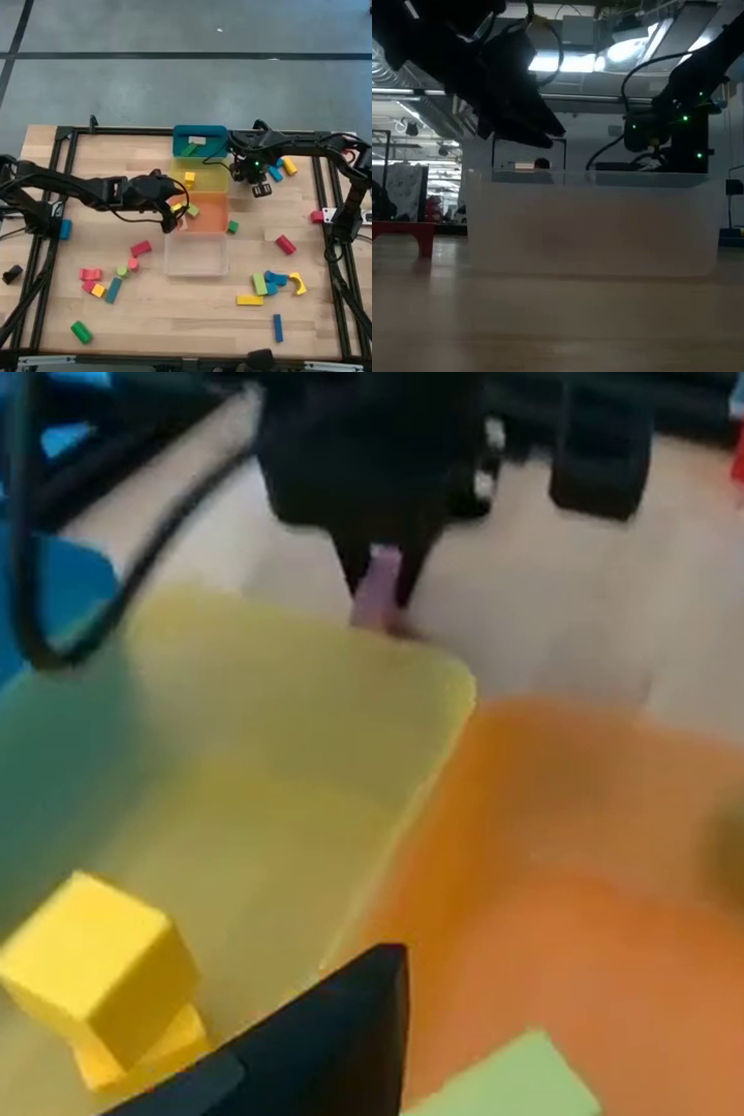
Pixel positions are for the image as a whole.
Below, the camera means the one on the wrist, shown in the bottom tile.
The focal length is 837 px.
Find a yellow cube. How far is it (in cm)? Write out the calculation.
Position in the image: (91, 965)
Endpoints: (42, 909), (164, 1031)
Size in pixels = √((164 − 42)² + (1031 − 909)²) = 173 px
True size ≈ 4.1 cm
Depth = focal length × true size / size in pixels = 837 × 4.1 / 173 = 19.8 cm
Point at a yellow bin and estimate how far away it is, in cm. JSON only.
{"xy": [253, 785], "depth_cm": 30.4}
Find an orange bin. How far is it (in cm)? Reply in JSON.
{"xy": [691, 965], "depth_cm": 26.7}
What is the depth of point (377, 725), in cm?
28.3
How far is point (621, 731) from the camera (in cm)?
24.3
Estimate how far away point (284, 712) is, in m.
0.293
